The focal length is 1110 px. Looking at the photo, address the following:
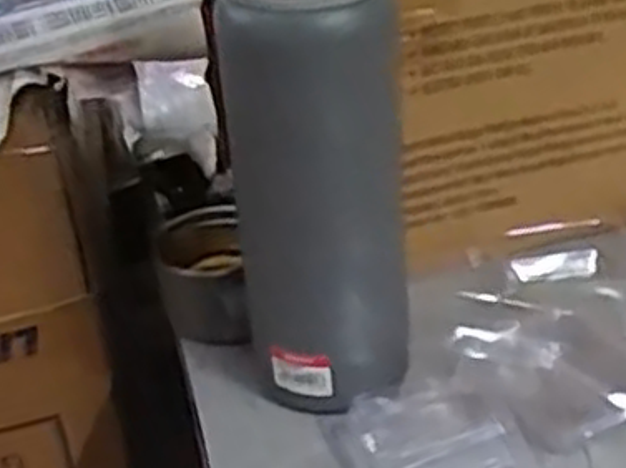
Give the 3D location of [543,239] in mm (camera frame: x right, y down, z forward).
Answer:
(145, 4, 685)

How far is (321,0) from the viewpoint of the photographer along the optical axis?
0.46m

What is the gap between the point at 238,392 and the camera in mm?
588

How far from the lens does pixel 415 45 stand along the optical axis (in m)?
0.59

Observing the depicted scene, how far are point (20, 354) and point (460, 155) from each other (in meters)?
0.31

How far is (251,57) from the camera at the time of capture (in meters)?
0.49

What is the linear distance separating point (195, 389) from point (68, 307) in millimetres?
148

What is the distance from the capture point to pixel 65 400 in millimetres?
741

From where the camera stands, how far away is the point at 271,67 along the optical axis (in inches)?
19.18

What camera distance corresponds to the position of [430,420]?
0.54 metres

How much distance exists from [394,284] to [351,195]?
5.2 cm

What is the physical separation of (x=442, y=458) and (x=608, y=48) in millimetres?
265

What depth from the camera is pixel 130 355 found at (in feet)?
4.03

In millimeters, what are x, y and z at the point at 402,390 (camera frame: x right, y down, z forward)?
(46, 80, 560)

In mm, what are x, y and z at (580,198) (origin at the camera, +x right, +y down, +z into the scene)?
(166, -22, 678)

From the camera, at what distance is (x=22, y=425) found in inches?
29.14

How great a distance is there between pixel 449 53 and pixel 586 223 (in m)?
0.16
